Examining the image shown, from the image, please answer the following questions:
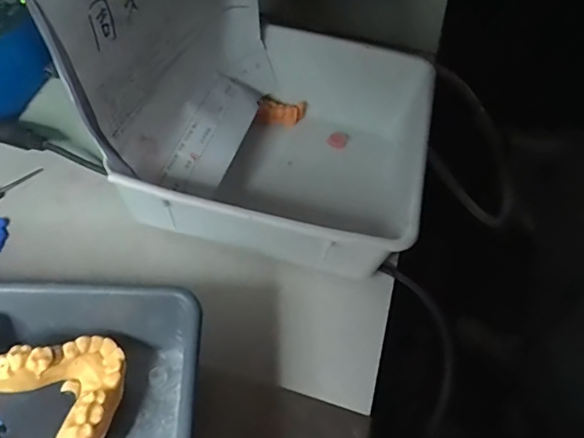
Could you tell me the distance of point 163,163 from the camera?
0.994 feet

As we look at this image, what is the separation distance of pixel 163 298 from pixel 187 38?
0.161 meters

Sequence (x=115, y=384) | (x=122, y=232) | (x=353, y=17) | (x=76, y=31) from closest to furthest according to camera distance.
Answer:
(x=76, y=31) < (x=115, y=384) < (x=122, y=232) < (x=353, y=17)

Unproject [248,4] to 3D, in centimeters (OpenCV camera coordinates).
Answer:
(-2.8, -13.9, 32.7)

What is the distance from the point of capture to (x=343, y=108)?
381 mm

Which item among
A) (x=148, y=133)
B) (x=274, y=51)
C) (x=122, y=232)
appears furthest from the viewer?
(x=274, y=51)

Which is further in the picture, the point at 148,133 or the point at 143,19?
the point at 148,133

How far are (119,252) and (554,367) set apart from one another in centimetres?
51.7

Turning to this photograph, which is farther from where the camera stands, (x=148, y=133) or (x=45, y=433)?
(x=148, y=133)

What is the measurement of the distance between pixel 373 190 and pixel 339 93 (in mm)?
78

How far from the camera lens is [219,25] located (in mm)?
329

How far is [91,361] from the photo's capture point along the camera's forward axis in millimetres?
248

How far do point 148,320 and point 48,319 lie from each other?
5.1 cm

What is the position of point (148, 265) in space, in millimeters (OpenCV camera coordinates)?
(-93, 30, 321)

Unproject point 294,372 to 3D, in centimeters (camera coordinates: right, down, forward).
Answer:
(0.1, 9.0, 29.6)

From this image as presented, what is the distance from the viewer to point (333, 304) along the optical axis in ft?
1.027

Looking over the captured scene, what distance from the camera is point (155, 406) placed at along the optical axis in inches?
10.51

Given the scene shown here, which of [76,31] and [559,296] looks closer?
[76,31]

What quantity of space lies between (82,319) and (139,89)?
0.418 ft

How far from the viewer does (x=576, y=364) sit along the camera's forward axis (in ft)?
1.899

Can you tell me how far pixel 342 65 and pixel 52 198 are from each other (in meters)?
0.222

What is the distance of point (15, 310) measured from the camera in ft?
0.796

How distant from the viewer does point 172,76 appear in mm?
301
